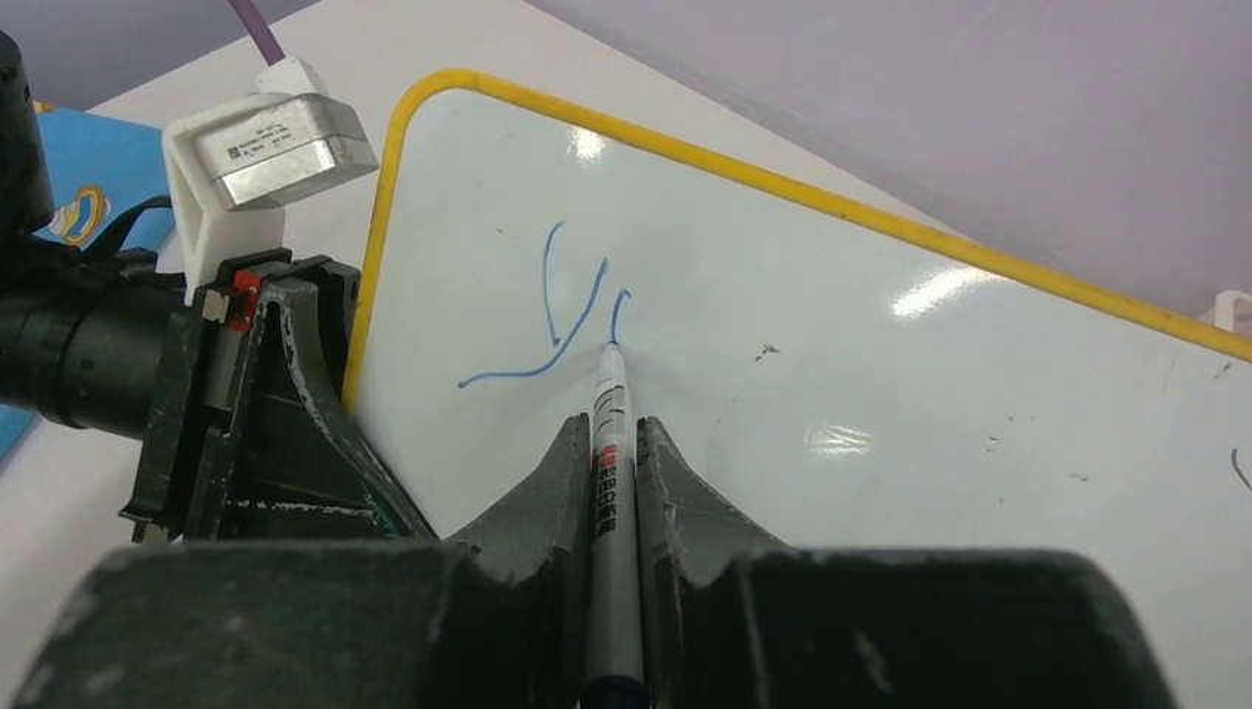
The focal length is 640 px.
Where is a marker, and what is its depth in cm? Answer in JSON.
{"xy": [623, 621], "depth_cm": 8.7}
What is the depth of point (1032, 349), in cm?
19.0
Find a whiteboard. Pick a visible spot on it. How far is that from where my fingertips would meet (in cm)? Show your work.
Where the fingertips would meet: pixel (615, 428), depth: about 15.0 cm
Whiteboard: pixel (910, 405), depth: about 19.9 cm
Ahead = object depth - fingertip depth = 19.9 - 15.0 = 4.9 cm
Right of the fingertips: about 9.1 cm
Down from the fingertips: about -0.2 cm
Straight-line distance = sqrt(ahead^2 + right^2 + down^2) = sqrt(4.9^2 + 9.1^2 + (-0.2)^2) = 10.3 cm
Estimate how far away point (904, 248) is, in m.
0.190
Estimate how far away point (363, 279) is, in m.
0.219
